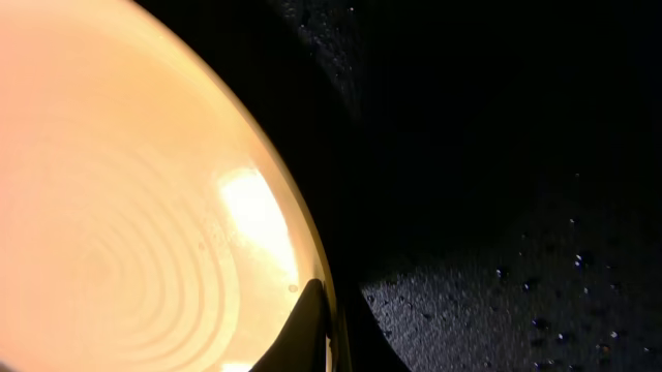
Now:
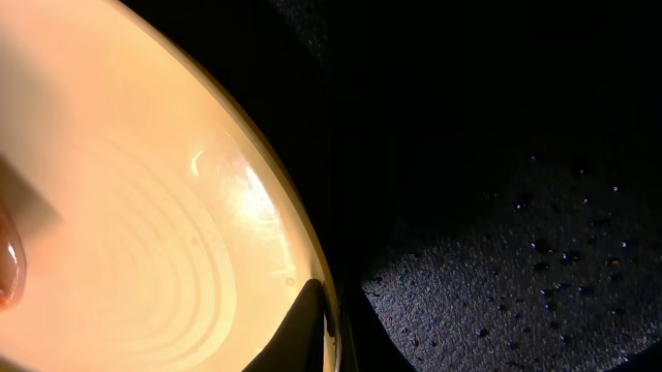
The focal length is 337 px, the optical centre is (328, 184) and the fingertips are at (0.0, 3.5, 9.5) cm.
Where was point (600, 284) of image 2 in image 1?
[589, 365]
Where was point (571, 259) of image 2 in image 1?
[565, 340]
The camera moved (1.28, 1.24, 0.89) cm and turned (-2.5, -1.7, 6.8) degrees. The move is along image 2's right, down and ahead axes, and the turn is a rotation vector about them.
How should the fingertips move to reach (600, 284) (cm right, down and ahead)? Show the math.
Match in image 1: (589, 365)
Lens distortion: small
With the camera's turn undone = (589, 365) rotated by (2.5, 1.7, -6.8) degrees = (619, 318)
Parallax in y = 318 - 284 = 34 px
Pixels from centre = 318 - 184 = 134 px
Depth = (focal length × move down - pixels from centre × move ahead) / parallax = (337 × 1.24 - 134 × 0.89) / 34 = (417.88 - 119.26) / 34 = 298.62 / 34 = 8.8 cm
Right of the camera = (x - centre x) × depth / focal length = (600 - 328) × 8.8 / 337 = 7.1 cm
Down from the camera = (y - centre y) × depth / focal length = (284 - 184) × 8.8 / 337 = 2.6 cm
Offset = (right, down, depth) - fingertips = (7.1, 2.6, 8.8) - (0.0, 3.5, 9.5) = (7.1, -0.9, -0.7) cm
Between the fingers? no
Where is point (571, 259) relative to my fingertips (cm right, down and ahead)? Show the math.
Match in image 1: (565, 340)
Lens distortion: small
With the camera's turn undone = (565, 340) rotated by (2.5, 1.7, -6.8) degrees = (592, 296)
Parallax in y = 296 - 259 = 37 px
Pixels from centre = 296 - 184 = 112 px
Depth = (focal length × move down - pixels from centre × move ahead) / parallax = (337 × 1.24 - 112 × 0.89) / 37 = (417.88 - 99.68) / 37 = 318.2 / 37 = 8.6 cm
Right of the camera = (x - centre x) × depth / focal length = (571 - 328) × 8.6 / 337 = 6.2 cm
Down from the camera = (y - centre y) × depth / focal length = (259 - 184) × 8.6 / 337 = 1.9 cm
Offset = (right, down, depth) - fingertips = (6.2, 1.9, 8.6) - (0.0, 3.5, 9.5) = (6.2, -1.6, -0.9) cm
Between the fingers? no
